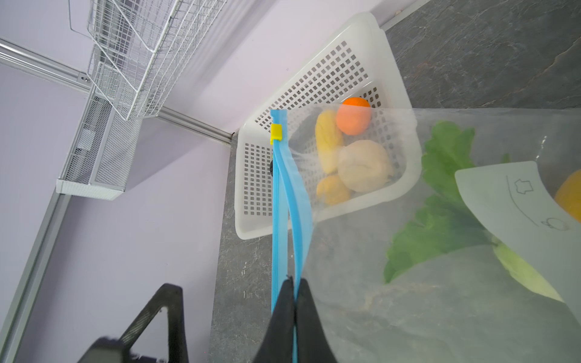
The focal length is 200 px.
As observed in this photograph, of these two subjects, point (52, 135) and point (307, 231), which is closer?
point (307, 231)

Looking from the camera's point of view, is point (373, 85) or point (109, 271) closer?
point (373, 85)

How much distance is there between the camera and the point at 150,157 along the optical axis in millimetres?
638

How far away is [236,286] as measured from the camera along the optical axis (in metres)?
0.55

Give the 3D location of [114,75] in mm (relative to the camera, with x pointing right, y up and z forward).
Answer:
(-430, 223, 489)

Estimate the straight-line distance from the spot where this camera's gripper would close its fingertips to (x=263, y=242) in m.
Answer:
0.43

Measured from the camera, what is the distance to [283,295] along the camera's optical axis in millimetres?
80

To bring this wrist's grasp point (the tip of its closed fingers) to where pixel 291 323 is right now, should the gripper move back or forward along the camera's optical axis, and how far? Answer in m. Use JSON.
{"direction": "back", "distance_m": 0.027}

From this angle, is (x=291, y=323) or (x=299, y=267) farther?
(x=299, y=267)

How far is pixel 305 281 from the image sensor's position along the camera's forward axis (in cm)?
8.8

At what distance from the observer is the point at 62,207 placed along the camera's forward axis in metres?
0.47

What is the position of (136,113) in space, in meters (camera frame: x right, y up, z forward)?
(-0.325, 0.119, 0.420)

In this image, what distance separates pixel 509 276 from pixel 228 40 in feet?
1.91

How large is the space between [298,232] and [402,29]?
1.377 ft

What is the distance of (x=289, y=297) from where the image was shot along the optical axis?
78 mm

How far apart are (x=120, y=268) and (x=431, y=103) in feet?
2.50

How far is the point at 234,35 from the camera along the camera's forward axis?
17.60 inches

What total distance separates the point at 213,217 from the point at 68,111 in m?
0.46

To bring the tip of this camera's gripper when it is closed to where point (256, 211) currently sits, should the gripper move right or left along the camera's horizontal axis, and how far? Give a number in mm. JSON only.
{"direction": "left", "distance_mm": 80}

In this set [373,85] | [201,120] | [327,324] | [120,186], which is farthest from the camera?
[201,120]

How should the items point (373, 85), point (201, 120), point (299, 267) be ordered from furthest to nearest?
point (201, 120) > point (373, 85) > point (299, 267)

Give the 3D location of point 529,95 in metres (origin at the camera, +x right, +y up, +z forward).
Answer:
(0.265, 0.084, 0.228)

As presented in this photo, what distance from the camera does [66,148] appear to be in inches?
19.98

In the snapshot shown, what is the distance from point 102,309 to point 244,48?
672 millimetres

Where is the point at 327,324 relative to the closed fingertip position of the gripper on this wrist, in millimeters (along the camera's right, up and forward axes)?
(51, -156, 206)

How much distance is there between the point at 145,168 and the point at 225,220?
28.2cm

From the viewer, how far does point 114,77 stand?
491 millimetres
